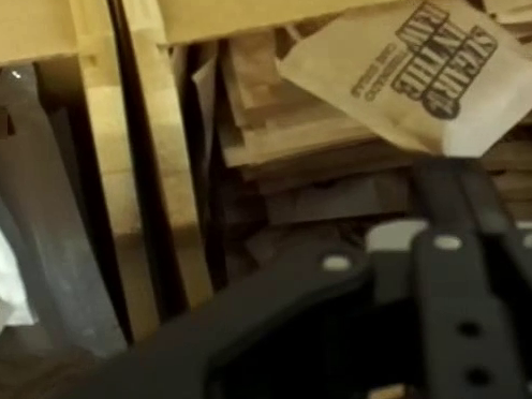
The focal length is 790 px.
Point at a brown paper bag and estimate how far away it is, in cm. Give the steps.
Pixel: (415, 65)
Edge pixels: (339, 17), (515, 124)
Size in pixels = sqrt((515 - 339)^2 + (124 - 17)^2) = 206 px
Real size: about 5.0 cm
Distance = focal length * real size / size in pixels = 790 * 5.0 / 206 = 19.2 cm
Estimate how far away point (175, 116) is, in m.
0.19
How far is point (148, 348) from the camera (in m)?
0.10
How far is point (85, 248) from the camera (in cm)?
21.5
